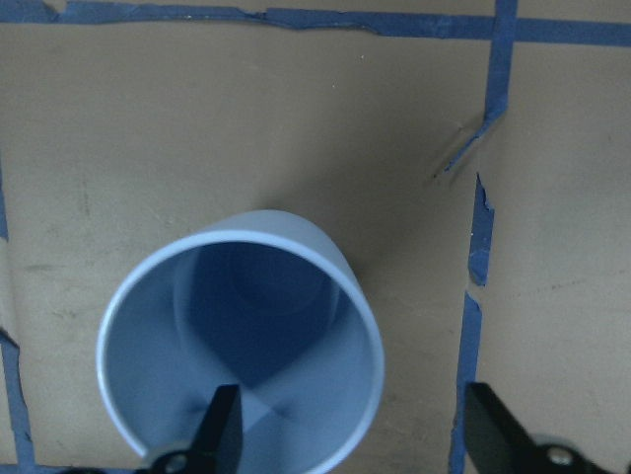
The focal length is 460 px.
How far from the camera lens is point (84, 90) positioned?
207 millimetres

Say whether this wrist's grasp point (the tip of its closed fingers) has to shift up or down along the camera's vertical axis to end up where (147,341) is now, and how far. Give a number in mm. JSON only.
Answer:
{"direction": "up", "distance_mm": 26}

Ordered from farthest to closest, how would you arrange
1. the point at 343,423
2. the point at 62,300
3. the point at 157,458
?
the point at 62,300 → the point at 343,423 → the point at 157,458

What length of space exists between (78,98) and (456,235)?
18.8cm

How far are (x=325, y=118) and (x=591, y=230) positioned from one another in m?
0.14

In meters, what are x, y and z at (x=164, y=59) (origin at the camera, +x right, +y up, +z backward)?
(-0.070, 0.078, -0.204)

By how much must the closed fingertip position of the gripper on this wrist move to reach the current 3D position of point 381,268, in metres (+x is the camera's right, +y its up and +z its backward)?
(0.018, 0.043, -0.064)

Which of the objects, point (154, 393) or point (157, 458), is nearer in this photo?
point (157, 458)

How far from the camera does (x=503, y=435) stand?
0.386 feet

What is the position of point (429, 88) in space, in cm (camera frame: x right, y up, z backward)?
(4.9, 6.6, -20.5)

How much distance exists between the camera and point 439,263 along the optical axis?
223mm

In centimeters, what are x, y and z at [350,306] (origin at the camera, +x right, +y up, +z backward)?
(1.3, -3.2, -20.0)

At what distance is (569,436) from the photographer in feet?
0.80

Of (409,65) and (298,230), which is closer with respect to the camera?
(298,230)

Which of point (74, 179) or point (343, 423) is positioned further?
point (74, 179)

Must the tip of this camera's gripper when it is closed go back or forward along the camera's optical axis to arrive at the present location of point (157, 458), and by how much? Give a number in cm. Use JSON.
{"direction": "back", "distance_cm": 5.3}

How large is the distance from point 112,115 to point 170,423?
0.463 feet

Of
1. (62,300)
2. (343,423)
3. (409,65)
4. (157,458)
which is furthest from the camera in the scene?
(62,300)

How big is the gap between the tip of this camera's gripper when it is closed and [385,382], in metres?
0.08

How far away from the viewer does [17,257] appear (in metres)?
0.22

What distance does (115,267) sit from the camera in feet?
0.74

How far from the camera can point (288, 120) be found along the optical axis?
0.21m

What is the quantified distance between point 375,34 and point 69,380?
0.23m

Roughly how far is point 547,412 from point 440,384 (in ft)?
0.20

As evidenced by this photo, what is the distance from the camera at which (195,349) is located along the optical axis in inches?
6.83

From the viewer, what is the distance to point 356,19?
200 millimetres

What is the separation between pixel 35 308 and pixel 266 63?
6.59 inches
